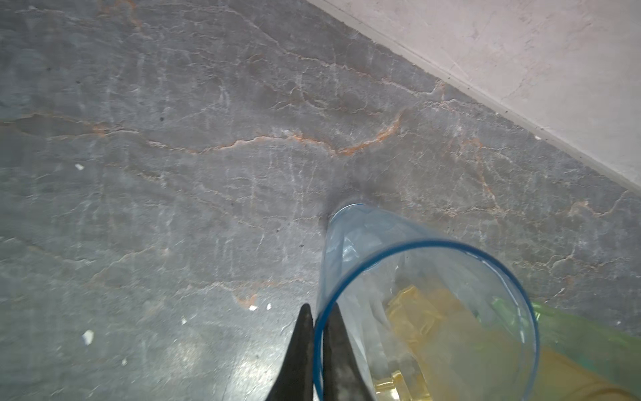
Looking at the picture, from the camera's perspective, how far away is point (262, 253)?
20.8 centimetres

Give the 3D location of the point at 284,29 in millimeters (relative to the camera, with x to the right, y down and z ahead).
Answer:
(-33, -141, 210)

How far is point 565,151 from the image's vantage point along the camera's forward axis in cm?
27.8

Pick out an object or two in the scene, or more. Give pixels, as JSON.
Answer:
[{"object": "blue glass", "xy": [426, 305]}]

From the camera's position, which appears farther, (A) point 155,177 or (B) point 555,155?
(B) point 555,155

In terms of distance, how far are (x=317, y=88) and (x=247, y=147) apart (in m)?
0.086

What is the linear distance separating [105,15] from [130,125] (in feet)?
0.280

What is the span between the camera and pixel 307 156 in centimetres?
21.5

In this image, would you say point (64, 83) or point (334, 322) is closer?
point (334, 322)

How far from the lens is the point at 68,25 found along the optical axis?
17.8cm

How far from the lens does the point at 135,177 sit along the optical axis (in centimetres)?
18.8

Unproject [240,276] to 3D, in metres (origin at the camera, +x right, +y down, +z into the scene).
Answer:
(-0.073, 0.074, 0.205)

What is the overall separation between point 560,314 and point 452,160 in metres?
0.235

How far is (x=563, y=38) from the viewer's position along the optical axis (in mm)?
186

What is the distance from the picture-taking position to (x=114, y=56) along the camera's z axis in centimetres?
18.4

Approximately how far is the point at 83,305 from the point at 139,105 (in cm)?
16.0

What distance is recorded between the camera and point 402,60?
0.767 feet

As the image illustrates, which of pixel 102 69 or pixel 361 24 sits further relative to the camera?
pixel 361 24
